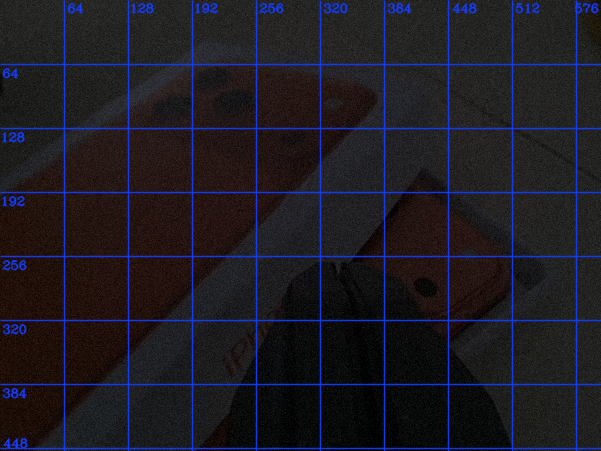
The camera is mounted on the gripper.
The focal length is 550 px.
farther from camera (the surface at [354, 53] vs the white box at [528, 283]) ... surface at [354, 53]
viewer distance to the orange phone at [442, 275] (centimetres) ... 17.3
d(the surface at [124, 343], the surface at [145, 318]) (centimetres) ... 0.7
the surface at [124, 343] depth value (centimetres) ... 11.3
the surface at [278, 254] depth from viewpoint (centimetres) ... 12.8
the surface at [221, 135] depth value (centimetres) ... 16.6
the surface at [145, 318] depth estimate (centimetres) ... 11.7
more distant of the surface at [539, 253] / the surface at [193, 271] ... surface at [539, 253]
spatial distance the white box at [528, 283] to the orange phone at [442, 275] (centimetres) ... 3.5
